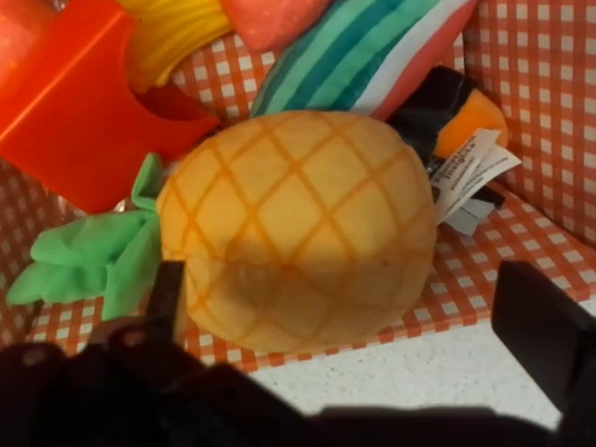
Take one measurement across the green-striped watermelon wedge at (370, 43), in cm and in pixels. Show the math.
Real span ≈ 4.5 cm
Opposite edges: (329, 4), (416, 86)
Apparent span = √((416 − 329)² + (86 − 4)²) = 120 px
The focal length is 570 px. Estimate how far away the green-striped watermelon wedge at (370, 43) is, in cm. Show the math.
Depth = focal length × real span / apparent span = 570 × 4.5 / 120 = 21.4 cm
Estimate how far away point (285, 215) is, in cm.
16.8
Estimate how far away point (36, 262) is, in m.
0.232
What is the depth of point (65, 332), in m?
0.235
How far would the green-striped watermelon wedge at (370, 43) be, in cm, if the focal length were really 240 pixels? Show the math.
Depth = focal length × real span / apparent span = 240 × 4.5 / 120 = 9.0 cm
